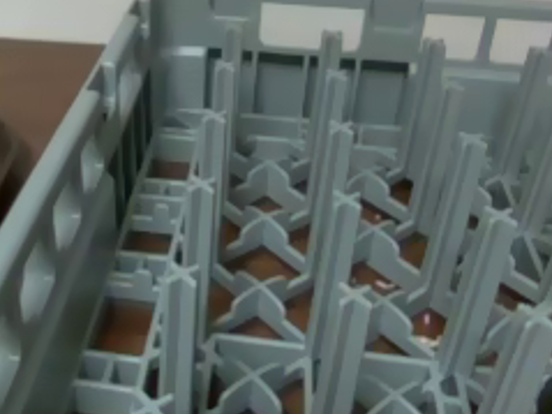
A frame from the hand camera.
* **sensor-to-point at column 15, row 401 distance (mm):** 226
* **range to the point at column 178, row 183 (mm):** 421
* **the point at column 412, row 220 range from camera (mm):** 413
* **the point at column 178, row 183 distance from the point at column 396, row 361 (mm):** 165
* **camera proximity the point at column 513, row 209 vs the point at column 218, row 271:** point at column 218, row 271
* **3D dist the point at column 218, row 271 to the point at column 546, row 121 (mm):** 214
* **the point at column 546, row 121 distance from lens (mm):** 448
